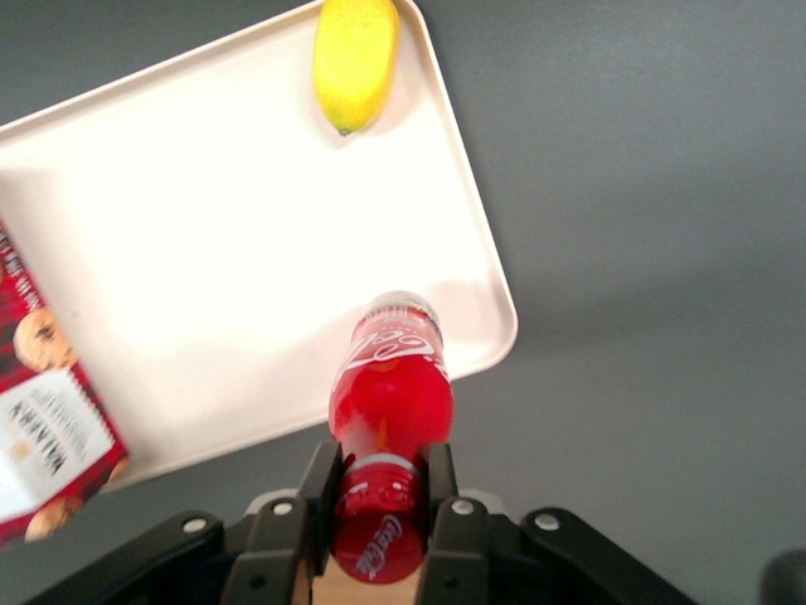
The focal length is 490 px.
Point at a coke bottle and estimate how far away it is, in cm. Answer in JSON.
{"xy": [392, 392], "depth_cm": 18.2}
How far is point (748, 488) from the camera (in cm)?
39.2
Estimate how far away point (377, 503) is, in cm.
12.6
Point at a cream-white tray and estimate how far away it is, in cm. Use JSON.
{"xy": [228, 252], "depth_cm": 33.8}
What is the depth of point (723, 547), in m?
0.406
